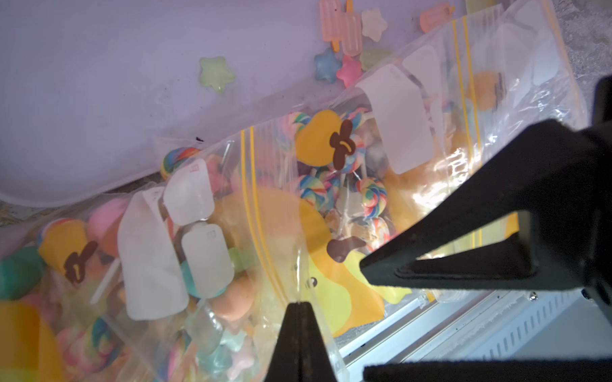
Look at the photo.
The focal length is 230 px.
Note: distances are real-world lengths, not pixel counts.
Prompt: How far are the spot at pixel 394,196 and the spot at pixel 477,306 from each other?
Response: I'd say 8.0 inches.

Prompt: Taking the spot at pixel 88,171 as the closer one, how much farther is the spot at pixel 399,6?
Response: 2.0 inches behind.

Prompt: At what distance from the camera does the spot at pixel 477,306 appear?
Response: Somewhere near 9.6 inches.

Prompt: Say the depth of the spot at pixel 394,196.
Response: Depth: 5.1 inches.

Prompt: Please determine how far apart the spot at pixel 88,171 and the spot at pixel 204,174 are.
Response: Best guess: 3.2 inches.

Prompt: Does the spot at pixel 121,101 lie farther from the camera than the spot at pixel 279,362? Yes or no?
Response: Yes.

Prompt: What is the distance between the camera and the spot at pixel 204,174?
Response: I'd say 3.9 inches.

